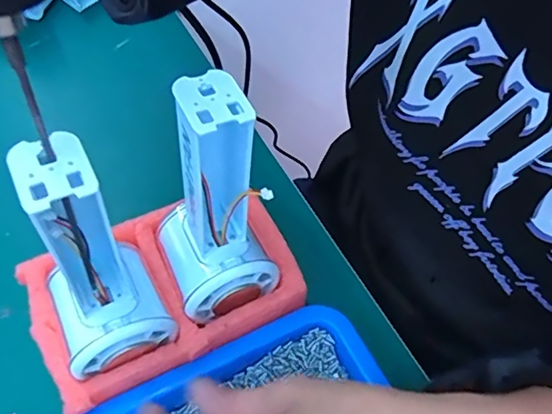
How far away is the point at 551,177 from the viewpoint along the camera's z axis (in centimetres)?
26.2

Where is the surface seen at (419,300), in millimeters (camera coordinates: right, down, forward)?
(97, 64, 346)

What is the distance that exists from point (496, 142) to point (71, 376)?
0.831 feet

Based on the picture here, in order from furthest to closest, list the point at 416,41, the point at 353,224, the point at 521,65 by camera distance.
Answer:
the point at 353,224, the point at 416,41, the point at 521,65

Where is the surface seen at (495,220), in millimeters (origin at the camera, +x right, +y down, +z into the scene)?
(128, 8, 300)

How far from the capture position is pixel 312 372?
0.959 feet

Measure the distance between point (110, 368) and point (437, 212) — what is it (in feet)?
0.70

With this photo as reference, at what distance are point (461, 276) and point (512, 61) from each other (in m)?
0.14

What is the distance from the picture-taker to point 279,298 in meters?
0.29

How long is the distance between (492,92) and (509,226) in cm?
7.9

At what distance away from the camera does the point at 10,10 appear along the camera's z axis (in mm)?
133

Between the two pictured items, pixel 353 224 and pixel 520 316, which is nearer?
pixel 520 316

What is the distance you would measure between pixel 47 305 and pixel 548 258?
27.6 cm

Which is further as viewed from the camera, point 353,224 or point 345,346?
point 353,224

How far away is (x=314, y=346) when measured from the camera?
0.30 m

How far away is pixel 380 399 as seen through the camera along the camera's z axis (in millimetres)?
188

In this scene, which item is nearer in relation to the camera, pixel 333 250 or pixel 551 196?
pixel 551 196

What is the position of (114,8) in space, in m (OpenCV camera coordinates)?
(-0.065, -0.079, 0.207)

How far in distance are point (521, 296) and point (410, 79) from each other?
0.472 feet

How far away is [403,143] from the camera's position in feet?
1.03

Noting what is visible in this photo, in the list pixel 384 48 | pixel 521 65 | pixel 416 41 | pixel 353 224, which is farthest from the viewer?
pixel 353 224

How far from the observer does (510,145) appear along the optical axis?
271 mm

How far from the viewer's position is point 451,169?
30.5cm
